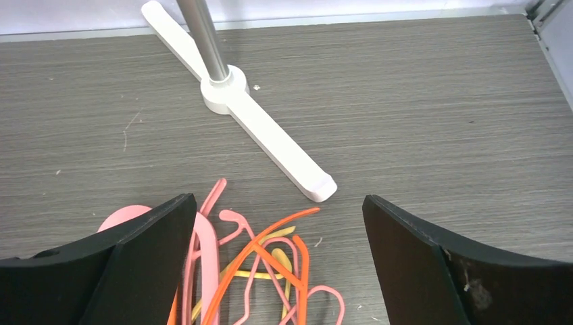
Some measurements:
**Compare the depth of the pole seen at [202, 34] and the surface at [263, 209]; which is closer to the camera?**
Looks like the pole seen at [202, 34].

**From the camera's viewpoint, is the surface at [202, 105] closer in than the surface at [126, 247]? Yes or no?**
No

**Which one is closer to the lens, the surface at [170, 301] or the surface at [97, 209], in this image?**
The surface at [170, 301].

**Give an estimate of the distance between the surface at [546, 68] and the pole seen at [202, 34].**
Straight line: 44.8 centimetres.

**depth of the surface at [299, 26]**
42.5 centimetres from the camera.

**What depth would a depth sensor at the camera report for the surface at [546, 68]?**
Looks like 39.1 centimetres.

